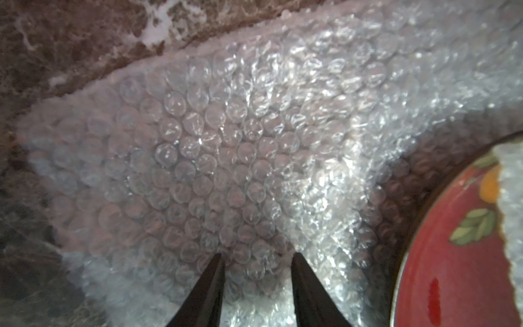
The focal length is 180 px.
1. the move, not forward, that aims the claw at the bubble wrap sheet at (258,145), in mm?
1 millimetre right; 50 millimetres up
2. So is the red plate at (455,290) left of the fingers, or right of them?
right
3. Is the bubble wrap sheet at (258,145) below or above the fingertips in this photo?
above
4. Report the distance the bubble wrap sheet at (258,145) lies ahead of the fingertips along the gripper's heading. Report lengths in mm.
26 millimetres
